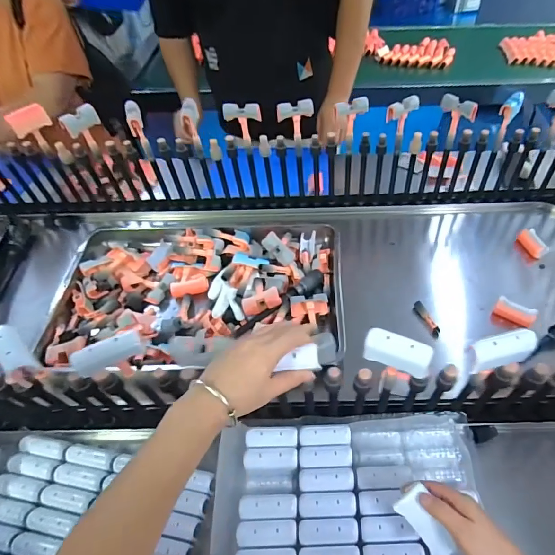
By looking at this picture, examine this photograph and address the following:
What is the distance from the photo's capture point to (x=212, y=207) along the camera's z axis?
105.5cm

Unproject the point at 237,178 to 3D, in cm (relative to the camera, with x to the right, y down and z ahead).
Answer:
(-8.8, -23.4, 98.2)

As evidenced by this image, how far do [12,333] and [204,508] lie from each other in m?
0.336

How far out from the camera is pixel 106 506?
0.969 ft

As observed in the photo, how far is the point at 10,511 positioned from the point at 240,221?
777 millimetres

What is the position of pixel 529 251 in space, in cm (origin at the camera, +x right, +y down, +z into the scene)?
(58.3, -6.1, 81.9)

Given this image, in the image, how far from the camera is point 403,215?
1044mm

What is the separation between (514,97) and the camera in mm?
798

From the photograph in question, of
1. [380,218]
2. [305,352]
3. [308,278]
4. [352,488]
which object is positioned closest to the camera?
[305,352]

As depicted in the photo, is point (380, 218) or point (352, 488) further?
point (380, 218)

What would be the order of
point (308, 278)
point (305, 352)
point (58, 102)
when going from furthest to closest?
point (58, 102) → point (308, 278) → point (305, 352)

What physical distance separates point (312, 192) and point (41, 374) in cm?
71.3

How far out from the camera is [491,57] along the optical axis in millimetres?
1752

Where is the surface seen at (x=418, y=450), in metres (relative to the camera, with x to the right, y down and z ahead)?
(0.211, 0.259, 0.512)

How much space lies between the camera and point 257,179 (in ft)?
3.219

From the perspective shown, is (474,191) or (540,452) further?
(474,191)

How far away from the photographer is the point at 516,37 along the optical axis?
1726mm

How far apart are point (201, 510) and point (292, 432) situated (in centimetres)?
16.7

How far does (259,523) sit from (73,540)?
24.2cm

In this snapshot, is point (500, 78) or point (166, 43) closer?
point (166, 43)

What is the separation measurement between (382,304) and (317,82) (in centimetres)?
65.6

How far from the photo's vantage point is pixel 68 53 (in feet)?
3.822

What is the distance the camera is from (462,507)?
34.6 centimetres
